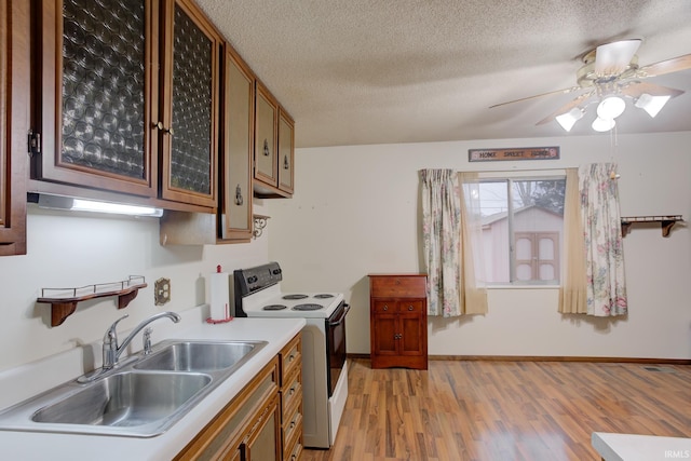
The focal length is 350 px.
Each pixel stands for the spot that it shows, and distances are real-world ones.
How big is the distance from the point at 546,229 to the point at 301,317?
119 inches

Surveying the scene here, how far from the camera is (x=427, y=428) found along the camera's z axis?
2.52m

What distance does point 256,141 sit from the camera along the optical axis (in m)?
2.15

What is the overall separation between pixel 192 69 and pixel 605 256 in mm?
4030

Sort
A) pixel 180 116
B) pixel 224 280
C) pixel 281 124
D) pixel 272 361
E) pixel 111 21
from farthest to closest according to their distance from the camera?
pixel 281 124, pixel 224 280, pixel 272 361, pixel 180 116, pixel 111 21

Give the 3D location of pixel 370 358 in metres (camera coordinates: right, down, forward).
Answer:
(0.27, 1.38, 3.80)

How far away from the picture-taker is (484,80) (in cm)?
232

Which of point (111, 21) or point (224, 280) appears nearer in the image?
point (111, 21)

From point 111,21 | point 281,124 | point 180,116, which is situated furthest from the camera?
point 281,124

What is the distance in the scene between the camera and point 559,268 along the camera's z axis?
3.85 m

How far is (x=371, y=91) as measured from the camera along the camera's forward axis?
97.9 inches

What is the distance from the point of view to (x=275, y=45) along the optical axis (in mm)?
1903

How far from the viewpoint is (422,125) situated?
331 cm

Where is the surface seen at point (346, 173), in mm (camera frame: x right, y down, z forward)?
(6, -655, 4039)

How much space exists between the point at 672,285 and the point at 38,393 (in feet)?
16.5

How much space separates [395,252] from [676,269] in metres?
2.88

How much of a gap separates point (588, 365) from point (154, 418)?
405cm

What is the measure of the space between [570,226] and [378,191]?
2060 millimetres

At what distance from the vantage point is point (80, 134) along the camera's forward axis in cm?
93

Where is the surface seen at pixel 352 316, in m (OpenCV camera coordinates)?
(0.08, 0.97, 3.98)

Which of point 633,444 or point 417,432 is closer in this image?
point 633,444

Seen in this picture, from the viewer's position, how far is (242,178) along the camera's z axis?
6.47ft
